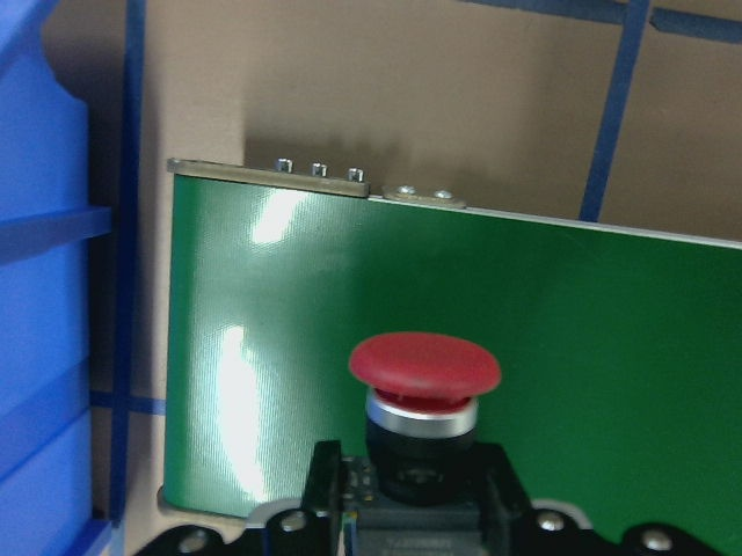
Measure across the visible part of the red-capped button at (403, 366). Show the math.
Real size ≈ 4.1 cm
Opposite edges: (350, 364), (499, 371)
Size in the image = √((499 − 350)² + (371 − 364)²) = 149 px
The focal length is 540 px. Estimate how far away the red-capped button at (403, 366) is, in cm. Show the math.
Depth = focal length × real size / size in the image = 540 × 4.1 / 149 = 14.9 cm
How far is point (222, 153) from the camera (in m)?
0.277
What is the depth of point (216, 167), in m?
0.210
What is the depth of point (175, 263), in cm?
22.1
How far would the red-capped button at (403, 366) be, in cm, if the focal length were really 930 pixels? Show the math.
Depth = focal length × real size / size in the image = 930 × 4.1 / 149 = 25.6 cm
